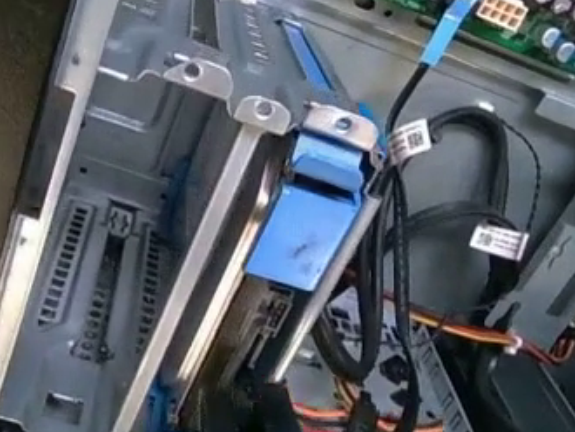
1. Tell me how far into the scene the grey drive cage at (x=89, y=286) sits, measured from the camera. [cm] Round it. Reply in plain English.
Maybe 26 cm.
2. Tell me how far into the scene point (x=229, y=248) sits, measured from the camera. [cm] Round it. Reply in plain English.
The camera is 18 cm from point (x=229, y=248).
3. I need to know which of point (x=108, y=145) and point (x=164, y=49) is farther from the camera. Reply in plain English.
That's point (x=108, y=145).
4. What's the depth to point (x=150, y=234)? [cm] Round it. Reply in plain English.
I'd estimate 32 cm.
